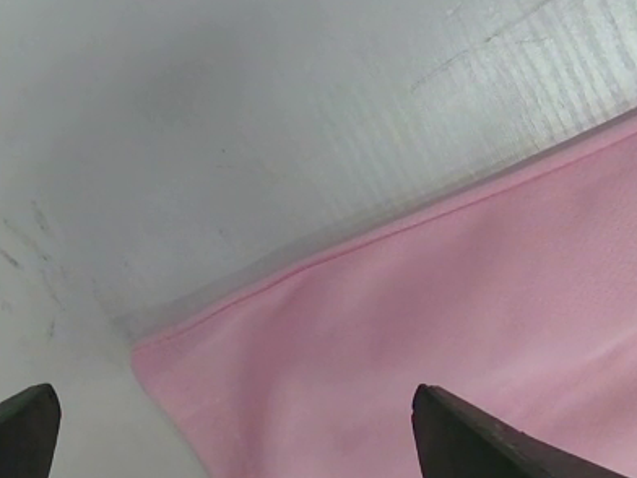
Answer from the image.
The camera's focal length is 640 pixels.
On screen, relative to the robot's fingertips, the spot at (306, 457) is lower.
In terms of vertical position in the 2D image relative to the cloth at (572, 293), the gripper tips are further down.
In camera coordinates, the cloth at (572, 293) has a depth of 177 millimetres.
